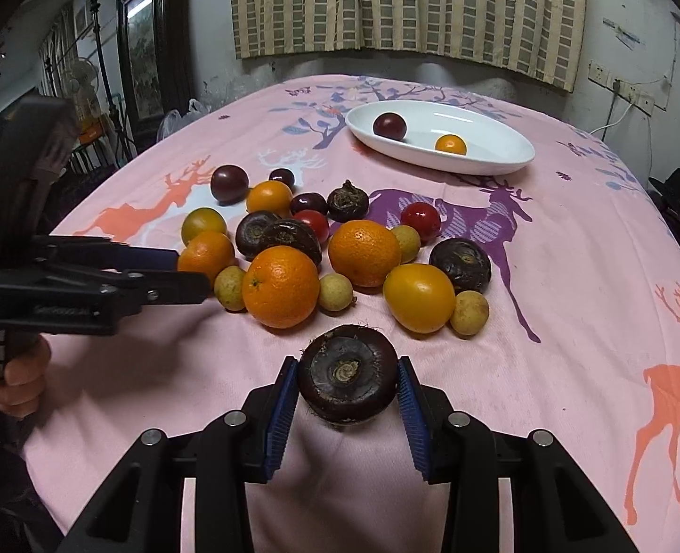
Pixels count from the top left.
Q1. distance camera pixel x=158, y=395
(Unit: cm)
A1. ~13.5 cm

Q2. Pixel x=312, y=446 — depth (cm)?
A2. ~11.8 cm

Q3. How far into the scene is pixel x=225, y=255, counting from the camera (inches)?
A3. ~7.0 in

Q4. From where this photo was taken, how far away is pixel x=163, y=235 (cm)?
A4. ~24.2 cm

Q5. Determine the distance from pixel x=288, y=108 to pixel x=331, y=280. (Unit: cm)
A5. ~46.7 cm

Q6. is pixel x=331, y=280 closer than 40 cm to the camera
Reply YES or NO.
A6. YES

